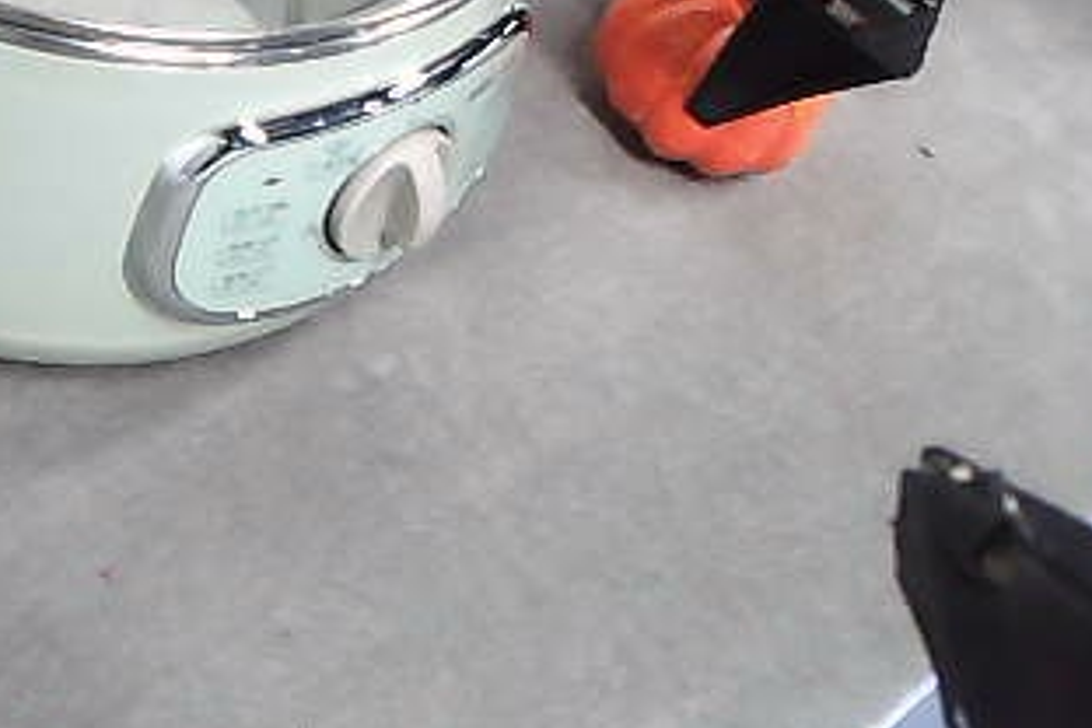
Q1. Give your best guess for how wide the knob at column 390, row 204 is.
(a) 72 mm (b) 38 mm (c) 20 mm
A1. (b)

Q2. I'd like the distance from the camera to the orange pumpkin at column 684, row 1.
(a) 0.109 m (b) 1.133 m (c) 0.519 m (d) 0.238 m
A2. (c)

